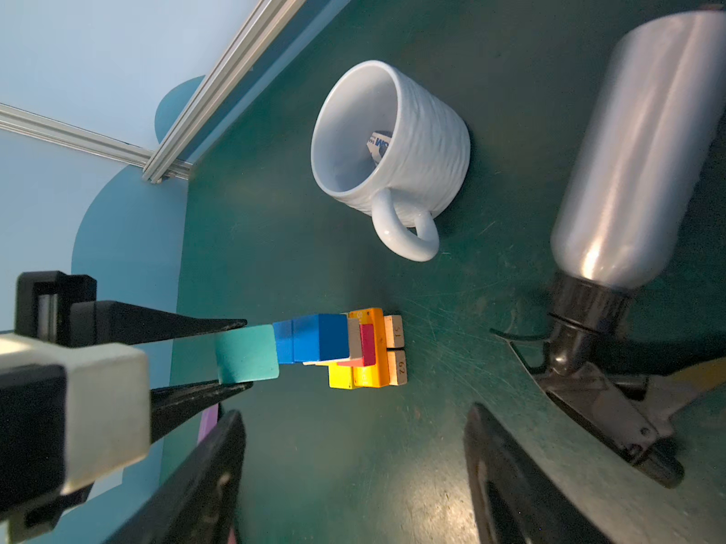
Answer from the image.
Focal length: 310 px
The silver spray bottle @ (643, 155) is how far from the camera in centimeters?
13.8
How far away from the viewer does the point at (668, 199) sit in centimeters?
13.8
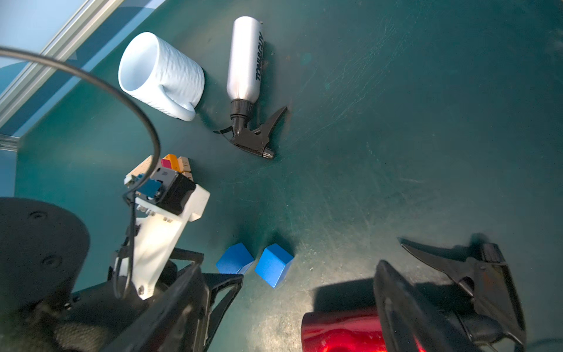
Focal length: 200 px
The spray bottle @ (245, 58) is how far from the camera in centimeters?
27.2
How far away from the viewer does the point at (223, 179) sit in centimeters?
30.5
